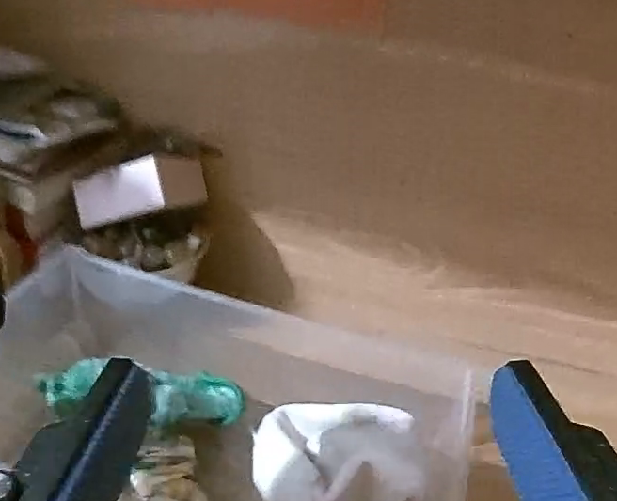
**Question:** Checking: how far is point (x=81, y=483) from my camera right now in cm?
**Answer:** It's roughly 8.0 centimetres from the lens.

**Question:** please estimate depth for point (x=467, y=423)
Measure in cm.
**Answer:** I'd say 26.0 centimetres.

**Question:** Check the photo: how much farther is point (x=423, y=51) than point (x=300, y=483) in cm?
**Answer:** Roughly 10.1 centimetres farther from the camera.

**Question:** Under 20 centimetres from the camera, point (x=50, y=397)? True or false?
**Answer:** False

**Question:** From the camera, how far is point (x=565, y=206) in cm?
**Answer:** The camera is 35.8 centimetres from point (x=565, y=206).

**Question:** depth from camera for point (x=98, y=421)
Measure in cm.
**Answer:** Its depth is about 9.3 centimetres.

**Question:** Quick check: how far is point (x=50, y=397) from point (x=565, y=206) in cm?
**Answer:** ~33.5 centimetres

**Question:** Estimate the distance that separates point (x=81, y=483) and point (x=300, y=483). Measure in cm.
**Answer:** My estimate is 17.9 centimetres.

